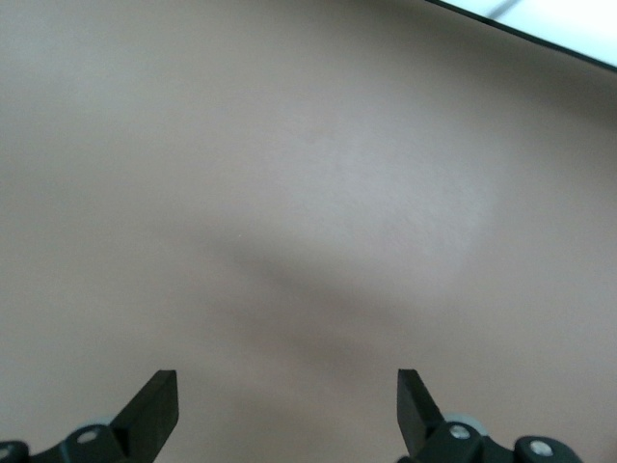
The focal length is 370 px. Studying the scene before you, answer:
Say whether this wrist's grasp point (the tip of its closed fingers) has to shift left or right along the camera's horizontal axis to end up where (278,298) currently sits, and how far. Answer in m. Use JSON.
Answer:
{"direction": "left", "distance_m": 0.033}

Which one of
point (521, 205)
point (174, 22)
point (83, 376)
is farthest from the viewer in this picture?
point (83, 376)

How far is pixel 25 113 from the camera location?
20.01 inches

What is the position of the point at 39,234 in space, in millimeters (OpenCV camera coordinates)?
(-378, -1, 514)

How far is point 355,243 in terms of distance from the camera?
470 millimetres

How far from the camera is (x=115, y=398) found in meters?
0.512

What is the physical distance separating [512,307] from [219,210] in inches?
15.20

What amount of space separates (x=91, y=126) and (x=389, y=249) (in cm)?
42.8

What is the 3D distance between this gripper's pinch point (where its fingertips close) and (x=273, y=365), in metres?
0.343

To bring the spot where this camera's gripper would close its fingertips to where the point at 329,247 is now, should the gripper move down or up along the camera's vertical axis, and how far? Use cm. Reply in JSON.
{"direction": "up", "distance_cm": 4.7}

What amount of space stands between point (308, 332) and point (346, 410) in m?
0.113

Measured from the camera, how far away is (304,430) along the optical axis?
48.7 centimetres

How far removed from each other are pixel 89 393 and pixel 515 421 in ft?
1.856

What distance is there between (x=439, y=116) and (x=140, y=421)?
445mm

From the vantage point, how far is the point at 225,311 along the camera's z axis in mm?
491

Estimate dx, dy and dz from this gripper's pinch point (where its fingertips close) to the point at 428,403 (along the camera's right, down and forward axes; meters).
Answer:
(0.048, -0.008, -0.043)

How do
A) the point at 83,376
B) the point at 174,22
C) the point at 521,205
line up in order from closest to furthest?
the point at 521,205, the point at 174,22, the point at 83,376

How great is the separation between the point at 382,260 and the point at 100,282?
38.0cm

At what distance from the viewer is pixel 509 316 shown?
17.91 inches

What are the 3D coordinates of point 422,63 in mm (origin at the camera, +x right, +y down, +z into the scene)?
(135, -210, 452)

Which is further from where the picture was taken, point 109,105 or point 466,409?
point 109,105

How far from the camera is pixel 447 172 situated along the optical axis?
1.492 ft

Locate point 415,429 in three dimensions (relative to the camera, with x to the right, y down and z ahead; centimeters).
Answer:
(3.5, 6.4, 12.3)

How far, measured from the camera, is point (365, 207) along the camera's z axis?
0.467m

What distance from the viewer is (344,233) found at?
0.471 metres

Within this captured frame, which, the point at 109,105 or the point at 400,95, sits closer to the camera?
the point at 400,95
